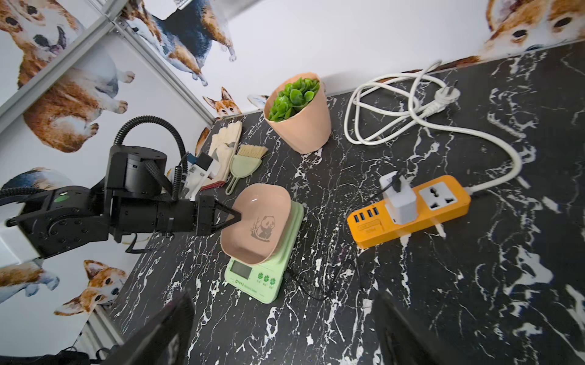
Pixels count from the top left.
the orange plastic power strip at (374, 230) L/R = Right
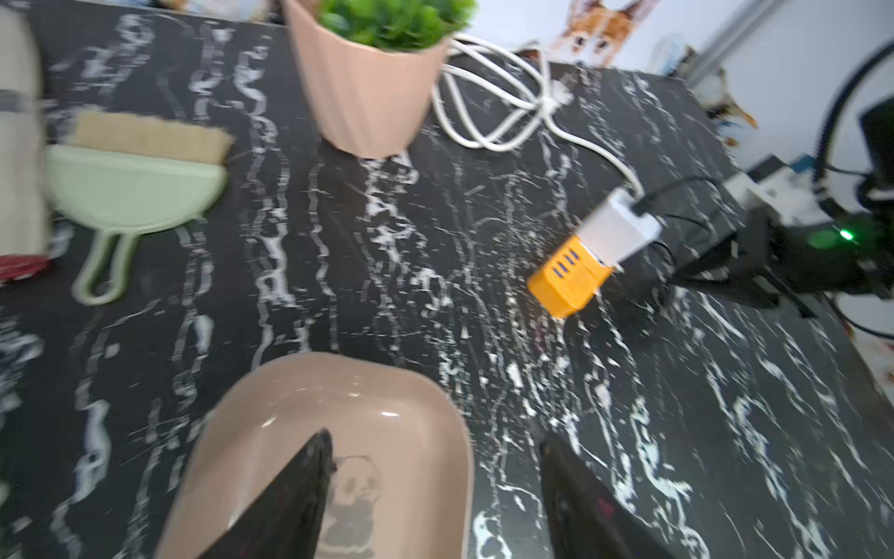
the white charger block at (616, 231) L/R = Right
